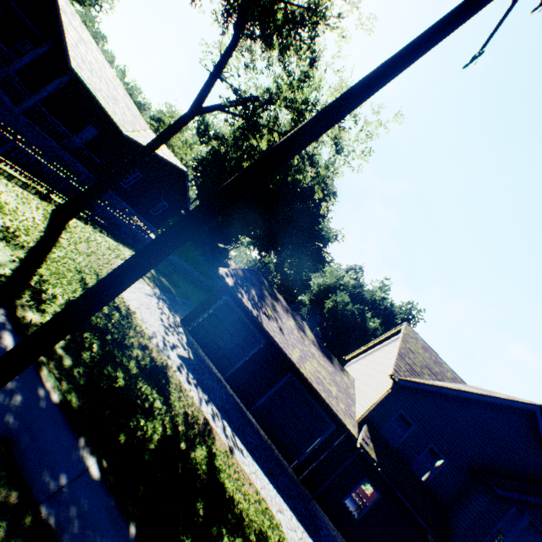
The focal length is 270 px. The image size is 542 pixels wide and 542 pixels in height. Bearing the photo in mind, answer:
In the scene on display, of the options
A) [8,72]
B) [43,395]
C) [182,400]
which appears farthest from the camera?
[8,72]

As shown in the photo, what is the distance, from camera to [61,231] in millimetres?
10414

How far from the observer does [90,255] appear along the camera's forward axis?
11031mm

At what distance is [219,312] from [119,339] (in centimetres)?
727

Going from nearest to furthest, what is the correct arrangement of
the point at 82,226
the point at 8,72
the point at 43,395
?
the point at 43,395 → the point at 82,226 → the point at 8,72

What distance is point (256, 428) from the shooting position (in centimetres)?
1332

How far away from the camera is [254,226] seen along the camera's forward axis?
4325 centimetres

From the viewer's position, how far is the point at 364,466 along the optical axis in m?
13.3

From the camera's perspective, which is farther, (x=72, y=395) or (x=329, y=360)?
(x=329, y=360)

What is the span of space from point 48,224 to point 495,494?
2138 cm

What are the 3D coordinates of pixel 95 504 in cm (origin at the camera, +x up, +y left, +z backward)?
(-354, 267, -411)

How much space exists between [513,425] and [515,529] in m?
4.20

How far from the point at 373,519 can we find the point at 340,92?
2016cm

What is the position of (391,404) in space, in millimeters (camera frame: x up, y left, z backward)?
(-6852, -6200, -13922)

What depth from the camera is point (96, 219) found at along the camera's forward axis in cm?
1491

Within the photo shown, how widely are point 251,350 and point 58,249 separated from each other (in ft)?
32.1

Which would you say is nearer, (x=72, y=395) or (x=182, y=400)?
(x=72, y=395)

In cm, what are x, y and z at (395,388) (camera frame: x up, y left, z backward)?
(-597, -636, -1379)

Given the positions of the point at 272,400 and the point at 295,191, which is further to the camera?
the point at 295,191

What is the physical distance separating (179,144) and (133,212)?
6063cm

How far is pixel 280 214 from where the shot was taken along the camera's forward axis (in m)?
40.6

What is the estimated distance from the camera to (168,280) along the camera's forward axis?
20.3 metres

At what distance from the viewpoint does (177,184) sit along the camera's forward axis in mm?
24562
